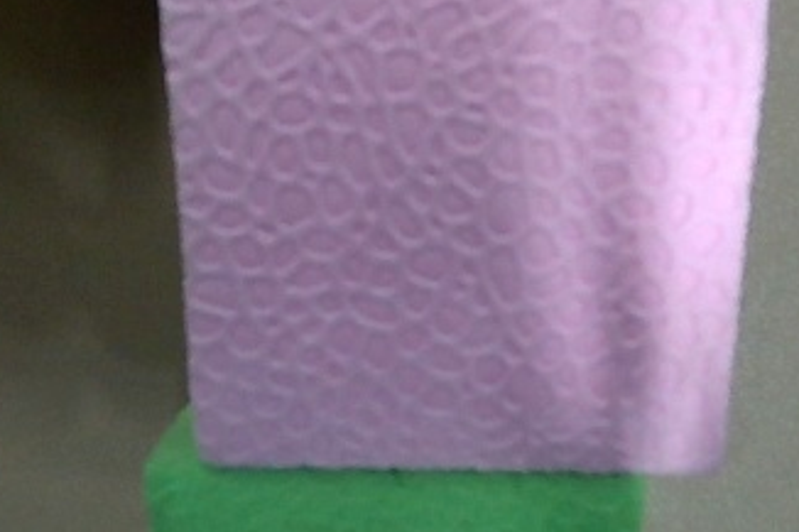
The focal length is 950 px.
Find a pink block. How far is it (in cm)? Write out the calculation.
Pixel: (464, 138)
Edge pixels: (181, 186), (747, 200)
Size in the image = sqrt((747 - 181)^2 + (200 - 186)^2) = 566 px
Real size: about 5.8 cm
Depth = focal length * real size / size in the image = 950 * 5.8 / 566 = 9.7 cm
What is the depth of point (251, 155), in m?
0.096
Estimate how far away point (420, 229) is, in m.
0.098
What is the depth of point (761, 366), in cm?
17.1
